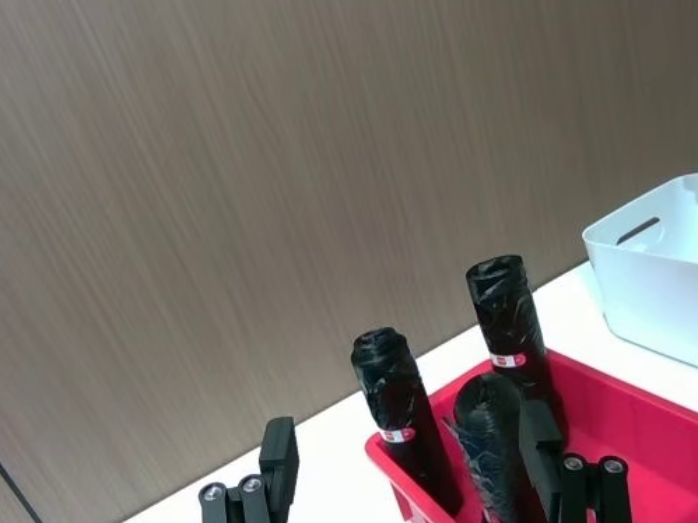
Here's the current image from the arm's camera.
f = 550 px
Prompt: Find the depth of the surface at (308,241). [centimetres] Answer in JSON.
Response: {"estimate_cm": 57.7}

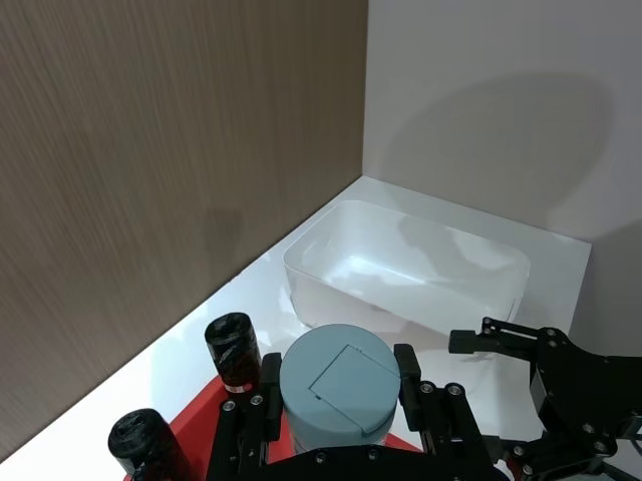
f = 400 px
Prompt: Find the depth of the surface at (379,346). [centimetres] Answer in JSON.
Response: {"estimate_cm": 17.7}

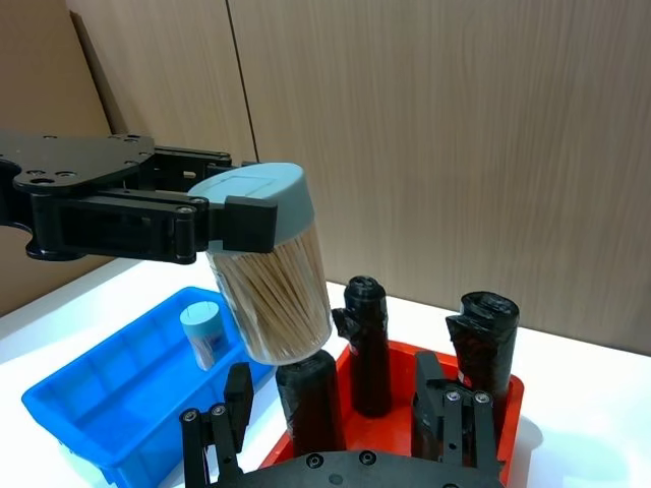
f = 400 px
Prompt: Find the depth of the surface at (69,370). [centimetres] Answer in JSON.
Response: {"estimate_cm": 46.3}

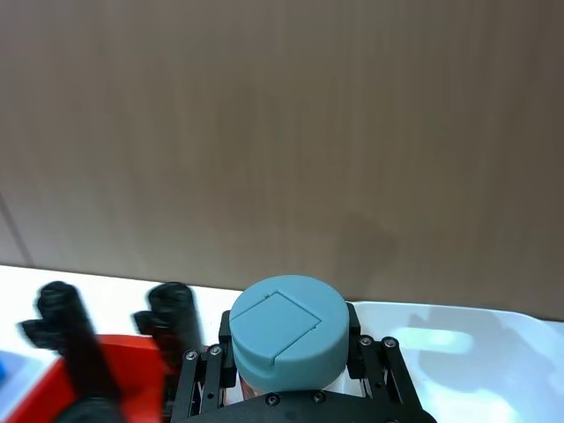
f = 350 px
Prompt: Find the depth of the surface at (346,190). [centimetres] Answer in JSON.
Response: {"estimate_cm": 43.5}

